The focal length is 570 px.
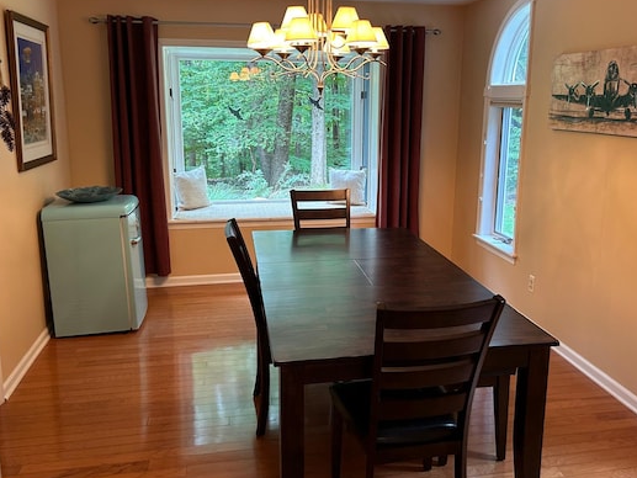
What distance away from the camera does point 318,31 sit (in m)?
2.63

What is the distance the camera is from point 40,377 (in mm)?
3443

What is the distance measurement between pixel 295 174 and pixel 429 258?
8.48ft

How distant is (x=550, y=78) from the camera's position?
359cm

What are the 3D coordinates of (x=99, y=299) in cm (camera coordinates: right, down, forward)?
(-147, 41, 395)

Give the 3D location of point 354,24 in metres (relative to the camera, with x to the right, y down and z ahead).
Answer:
(0.16, -0.95, 2.48)

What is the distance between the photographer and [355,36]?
2439 millimetres

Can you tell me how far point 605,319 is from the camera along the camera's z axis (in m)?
3.22

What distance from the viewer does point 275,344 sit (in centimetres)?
202

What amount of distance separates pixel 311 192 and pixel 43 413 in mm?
1988

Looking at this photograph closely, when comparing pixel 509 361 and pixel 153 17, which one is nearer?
pixel 509 361

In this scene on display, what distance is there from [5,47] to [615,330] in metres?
3.81

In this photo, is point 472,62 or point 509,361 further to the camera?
point 472,62

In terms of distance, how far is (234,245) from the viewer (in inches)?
101

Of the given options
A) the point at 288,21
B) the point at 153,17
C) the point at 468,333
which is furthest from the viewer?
the point at 153,17

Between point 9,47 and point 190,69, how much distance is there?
1.78m

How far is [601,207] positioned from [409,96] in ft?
6.88

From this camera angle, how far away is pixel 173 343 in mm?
3886

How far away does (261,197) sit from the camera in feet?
17.9

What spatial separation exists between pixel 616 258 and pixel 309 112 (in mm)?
3050

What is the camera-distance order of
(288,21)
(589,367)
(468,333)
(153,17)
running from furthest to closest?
(153,17) → (589,367) → (288,21) → (468,333)

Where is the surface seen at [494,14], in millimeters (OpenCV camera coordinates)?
(1371, -1750, 4340)

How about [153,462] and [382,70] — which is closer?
[153,462]
